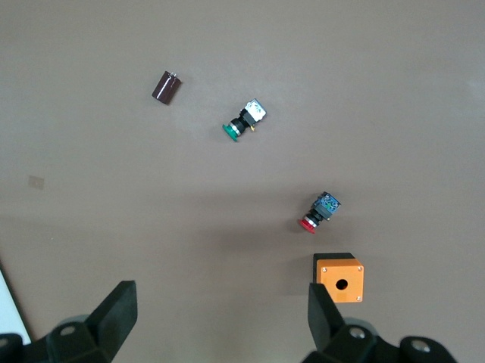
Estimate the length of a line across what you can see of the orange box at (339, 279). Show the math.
Real size ~ 9.0 cm
Endpoints: (339, 253), (339, 302)
Size in pixels = 302 - 253 = 49 px
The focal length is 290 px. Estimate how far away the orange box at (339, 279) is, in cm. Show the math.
Distance = focal length * real size / size in pixels = 290 * 9.0 / 49 = 53.3 cm
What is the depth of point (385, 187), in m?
0.562
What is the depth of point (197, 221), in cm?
57.6
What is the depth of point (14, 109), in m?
0.547
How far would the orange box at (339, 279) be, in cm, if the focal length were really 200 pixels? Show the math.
Distance = focal length * real size / size in pixels = 200 * 9.0 / 49 = 36.7 cm
